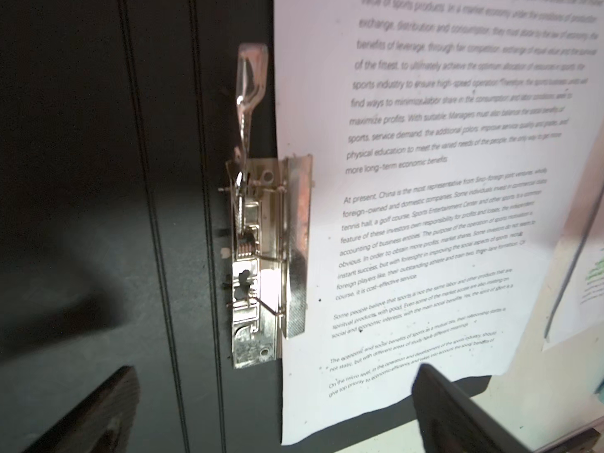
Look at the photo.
| the metal clip at column 258, row 258 distance to camera | 0.113 m. |
| the spot at column 9, row 325 distance to camera | 0.088 m. |
| the spot at column 569, row 435 distance to camera | 0.445 m. |
| the spot at column 425, row 338 distance to camera | 0.201 m. |
| the spot at column 92, row 253 distance to camera | 0.092 m. |
| the spot at column 564, row 299 distance to camera | 0.266 m. |
